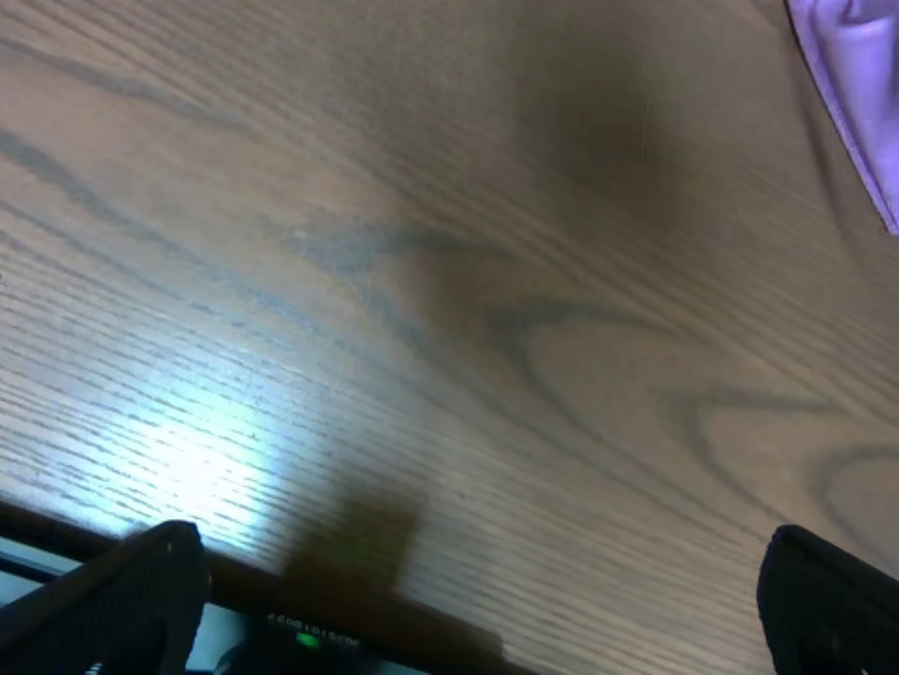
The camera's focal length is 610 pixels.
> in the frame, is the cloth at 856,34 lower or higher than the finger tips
Higher
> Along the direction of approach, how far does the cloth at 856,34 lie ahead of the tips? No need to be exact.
Approximately 31 cm
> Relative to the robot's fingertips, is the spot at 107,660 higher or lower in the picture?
Lower
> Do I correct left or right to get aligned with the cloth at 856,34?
Right
